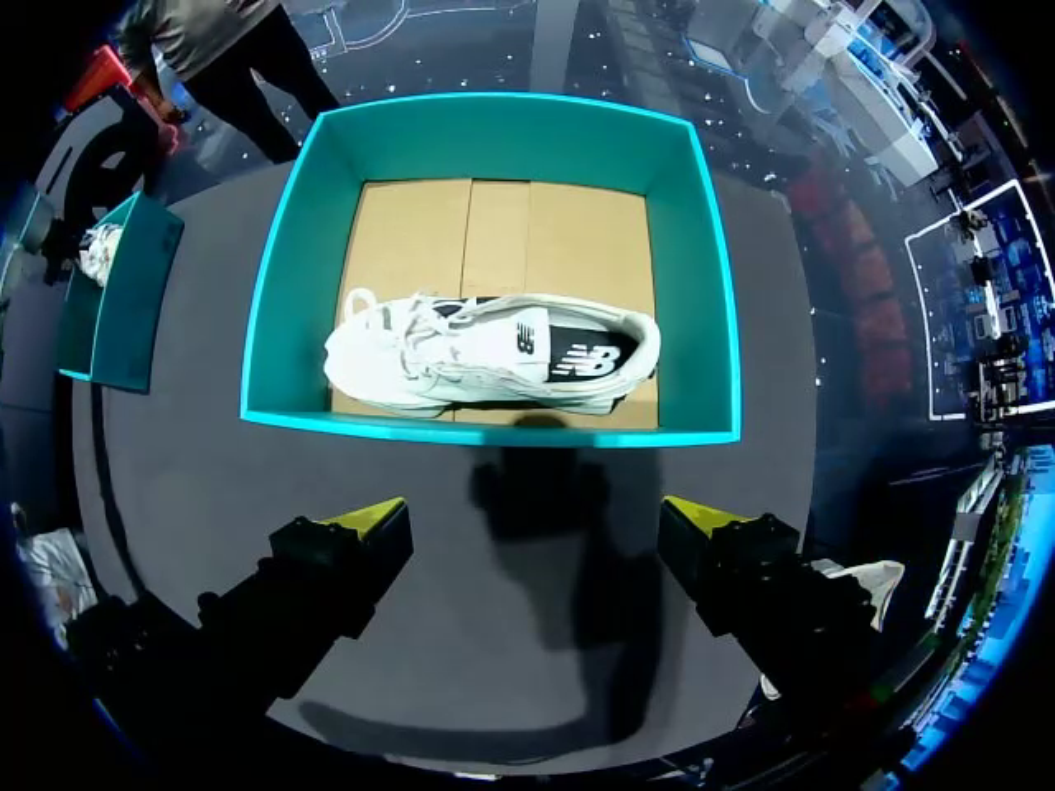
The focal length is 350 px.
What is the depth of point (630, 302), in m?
0.365
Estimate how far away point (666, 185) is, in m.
0.316
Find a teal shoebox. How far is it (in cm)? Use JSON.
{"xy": [445, 135], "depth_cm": 28.6}
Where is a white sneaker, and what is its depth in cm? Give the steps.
Location: (419, 355)
Edges: (490, 400), (494, 298)
Size in pixels = √((494 − 490)² + (400 − 298)²) = 102 px
Actual size ≈ 7.5 cm
Depth = focal length × actual size / size in pixels = 350 × 7.5 / 102 = 25.7 cm
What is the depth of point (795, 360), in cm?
38.6
